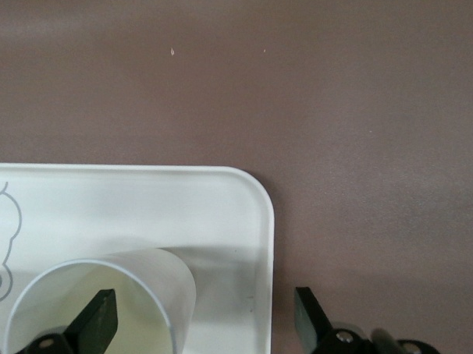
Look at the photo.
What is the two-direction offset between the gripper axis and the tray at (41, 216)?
left 0.123 m; up 0.028 m

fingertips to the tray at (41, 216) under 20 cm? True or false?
true

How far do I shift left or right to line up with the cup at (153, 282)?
left 0.023 m

